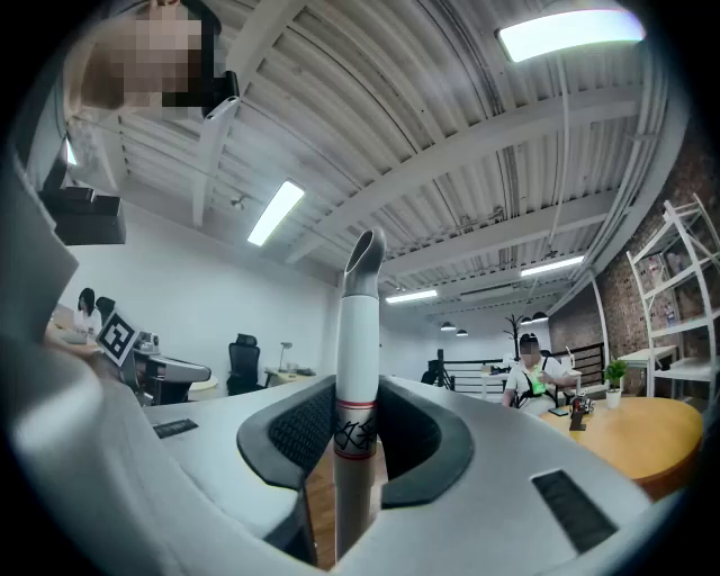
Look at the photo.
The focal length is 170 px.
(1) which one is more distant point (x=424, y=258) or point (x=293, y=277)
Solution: Point (x=293, y=277)
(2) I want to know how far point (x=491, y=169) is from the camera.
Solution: 2.07 m
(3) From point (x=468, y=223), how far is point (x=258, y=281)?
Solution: 5.40 m
